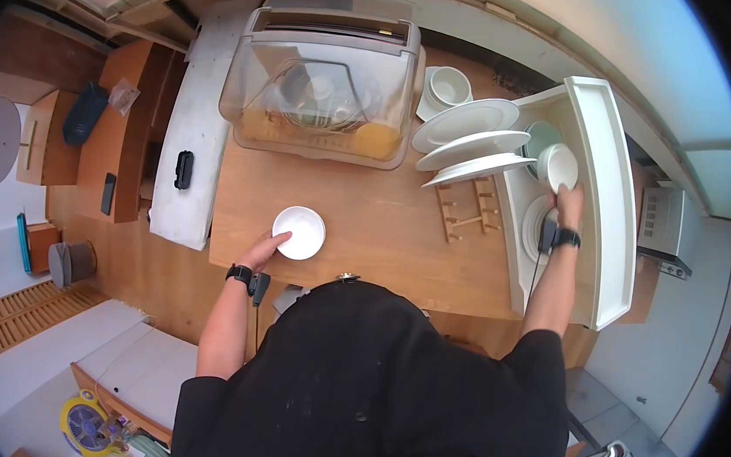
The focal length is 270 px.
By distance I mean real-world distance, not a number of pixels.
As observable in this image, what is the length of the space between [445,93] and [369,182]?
294mm

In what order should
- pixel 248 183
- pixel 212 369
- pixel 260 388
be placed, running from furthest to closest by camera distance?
pixel 248 183 → pixel 212 369 → pixel 260 388

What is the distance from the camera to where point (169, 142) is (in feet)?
2.066

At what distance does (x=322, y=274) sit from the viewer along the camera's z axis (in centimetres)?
65.9

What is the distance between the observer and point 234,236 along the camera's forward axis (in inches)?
24.90

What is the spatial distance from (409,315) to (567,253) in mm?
329

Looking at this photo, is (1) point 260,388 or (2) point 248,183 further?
(2) point 248,183

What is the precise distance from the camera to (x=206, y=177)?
2.089 ft

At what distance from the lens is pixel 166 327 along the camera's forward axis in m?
1.478

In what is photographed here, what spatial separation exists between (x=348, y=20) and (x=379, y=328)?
49.4 centimetres

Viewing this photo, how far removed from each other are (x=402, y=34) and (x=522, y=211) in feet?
1.748

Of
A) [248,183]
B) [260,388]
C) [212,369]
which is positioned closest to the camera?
[260,388]

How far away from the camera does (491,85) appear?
616mm

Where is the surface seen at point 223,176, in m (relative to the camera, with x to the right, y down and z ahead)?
(-0.366, -0.138, 0.619)

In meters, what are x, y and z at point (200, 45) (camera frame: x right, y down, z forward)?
(-0.520, -0.602, 0.589)

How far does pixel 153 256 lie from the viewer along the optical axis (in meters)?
1.412

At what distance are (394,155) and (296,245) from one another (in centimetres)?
27.9

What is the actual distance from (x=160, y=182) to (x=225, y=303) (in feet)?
1.754

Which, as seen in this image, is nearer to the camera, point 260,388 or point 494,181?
point 260,388

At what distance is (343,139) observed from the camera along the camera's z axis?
57.9 cm

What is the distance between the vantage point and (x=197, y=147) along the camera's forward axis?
62.7cm

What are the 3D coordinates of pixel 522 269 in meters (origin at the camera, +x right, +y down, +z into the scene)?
(0.432, 0.108, 0.634)
